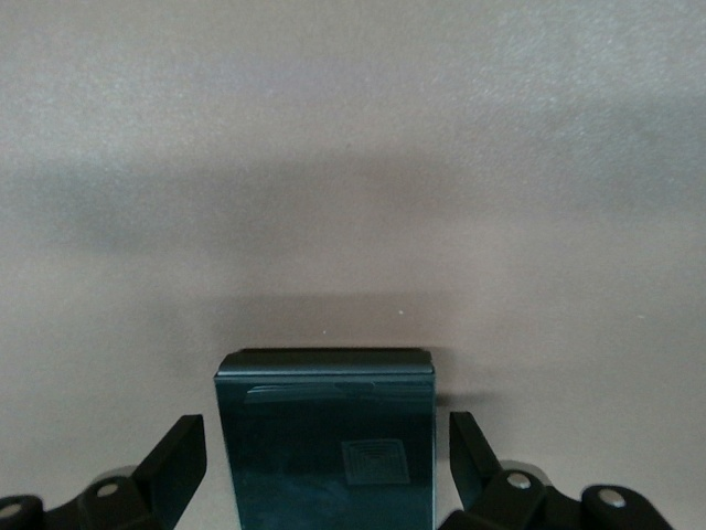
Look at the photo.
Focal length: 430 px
Question: Distance from the surface at (300, 61) to the surface at (103, 229)? A rough figure will do. Reply in plain English.
Answer: 8 centimeters

Question: Camera distance of the surface at (103, 229)? A rough figure will do. Reply in plain English.
Answer: I'd estimate 14 centimeters.

Question: Work out how far the surface at (495, 425) is from the camera's viewpoint. A rough figure will do. Reply in plain English.
Answer: It's roughly 15 centimeters from the lens.

